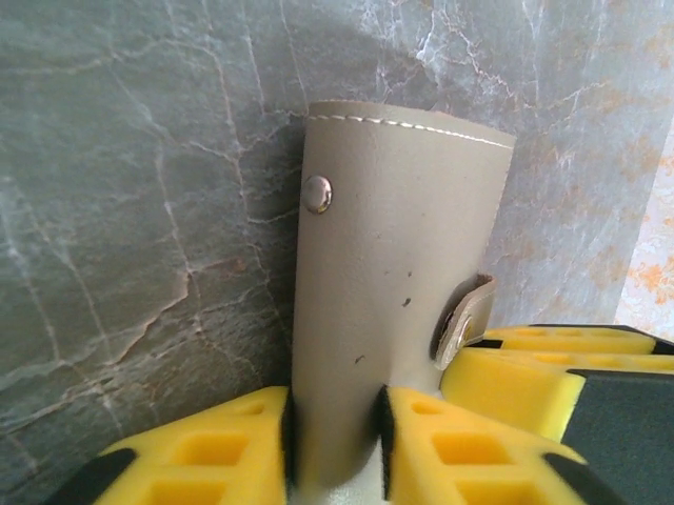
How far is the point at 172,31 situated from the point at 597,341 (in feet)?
0.475

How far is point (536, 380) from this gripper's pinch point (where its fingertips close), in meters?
0.051

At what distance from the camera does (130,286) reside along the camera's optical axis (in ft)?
0.219

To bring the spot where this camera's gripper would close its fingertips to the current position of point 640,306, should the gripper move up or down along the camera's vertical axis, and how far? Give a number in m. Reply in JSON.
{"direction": "down", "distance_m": 0.031}

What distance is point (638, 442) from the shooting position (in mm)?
92

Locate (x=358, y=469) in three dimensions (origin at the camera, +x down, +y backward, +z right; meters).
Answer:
(0.047, -0.090, 0.006)

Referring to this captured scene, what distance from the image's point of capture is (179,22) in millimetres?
63

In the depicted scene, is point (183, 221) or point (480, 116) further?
point (480, 116)

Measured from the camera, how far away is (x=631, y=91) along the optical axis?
0.930 ft

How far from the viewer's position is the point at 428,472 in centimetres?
5.8

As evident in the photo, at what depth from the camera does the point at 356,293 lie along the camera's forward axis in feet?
0.248

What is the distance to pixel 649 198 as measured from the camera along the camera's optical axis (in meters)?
0.501

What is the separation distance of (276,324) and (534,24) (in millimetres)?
144

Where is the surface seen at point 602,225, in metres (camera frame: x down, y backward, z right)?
(-0.022, -0.319, 0.211)

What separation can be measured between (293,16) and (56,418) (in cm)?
7.9

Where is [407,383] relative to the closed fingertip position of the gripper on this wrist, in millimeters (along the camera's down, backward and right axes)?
(-5, -1, 16)

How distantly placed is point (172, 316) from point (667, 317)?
0.605 meters

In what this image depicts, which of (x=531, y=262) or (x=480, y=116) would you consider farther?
(x=531, y=262)

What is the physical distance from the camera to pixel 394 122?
2.64 inches

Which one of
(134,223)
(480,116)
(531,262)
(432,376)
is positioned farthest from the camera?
(531,262)

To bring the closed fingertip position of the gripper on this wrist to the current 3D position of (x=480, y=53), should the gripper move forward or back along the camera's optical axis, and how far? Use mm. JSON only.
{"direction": "forward", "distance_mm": 34}

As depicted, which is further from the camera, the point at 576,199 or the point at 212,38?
the point at 576,199

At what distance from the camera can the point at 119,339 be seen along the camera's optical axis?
68 millimetres

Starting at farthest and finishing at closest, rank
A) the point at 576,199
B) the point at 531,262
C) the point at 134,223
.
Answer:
the point at 576,199 → the point at 531,262 → the point at 134,223

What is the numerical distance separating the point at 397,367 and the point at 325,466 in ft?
0.084

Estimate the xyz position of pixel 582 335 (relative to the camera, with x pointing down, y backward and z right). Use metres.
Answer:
(0.028, -0.141, 0.086)

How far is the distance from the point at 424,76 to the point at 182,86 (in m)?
0.069
